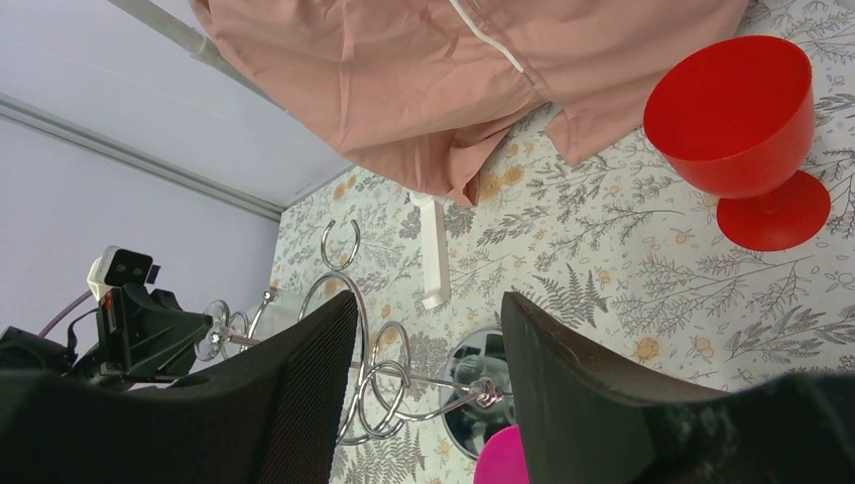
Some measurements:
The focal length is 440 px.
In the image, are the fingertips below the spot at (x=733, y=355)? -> no
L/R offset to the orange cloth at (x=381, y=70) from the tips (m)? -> left: 0.051 m
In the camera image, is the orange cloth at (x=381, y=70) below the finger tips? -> no
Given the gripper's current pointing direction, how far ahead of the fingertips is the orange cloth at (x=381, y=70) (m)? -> 0.342 m
